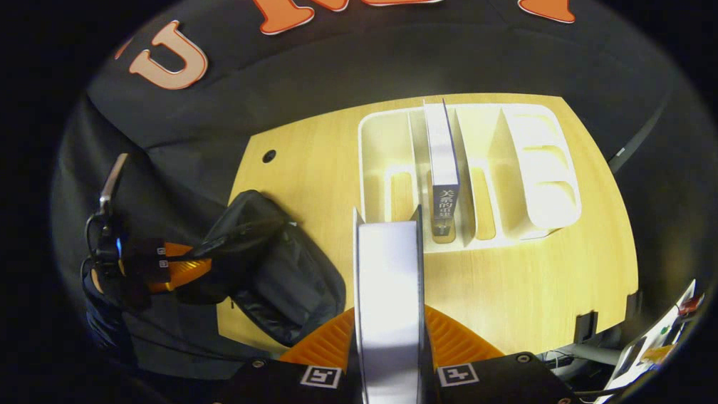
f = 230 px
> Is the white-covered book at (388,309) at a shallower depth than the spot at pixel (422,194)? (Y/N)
Y
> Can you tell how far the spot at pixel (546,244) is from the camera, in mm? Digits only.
343
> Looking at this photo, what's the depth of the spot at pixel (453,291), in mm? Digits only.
377
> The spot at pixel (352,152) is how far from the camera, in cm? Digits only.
60
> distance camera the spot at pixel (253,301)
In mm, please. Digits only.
490
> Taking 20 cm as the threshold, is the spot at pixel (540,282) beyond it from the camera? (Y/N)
Y
